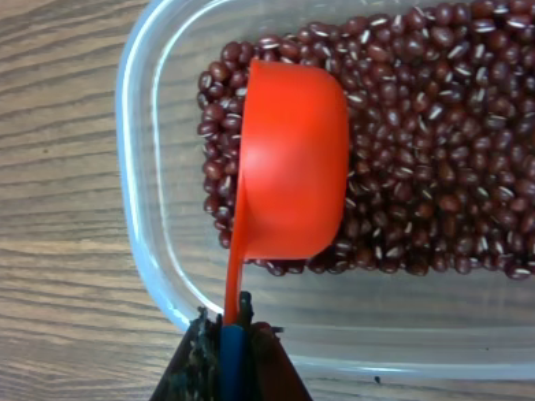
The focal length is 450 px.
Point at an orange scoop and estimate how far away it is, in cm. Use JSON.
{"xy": [294, 122], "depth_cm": 12.1}
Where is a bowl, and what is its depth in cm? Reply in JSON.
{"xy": [444, 326], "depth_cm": 18.6}
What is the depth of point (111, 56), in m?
0.21
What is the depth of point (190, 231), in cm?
20.7
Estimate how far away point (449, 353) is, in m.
0.19
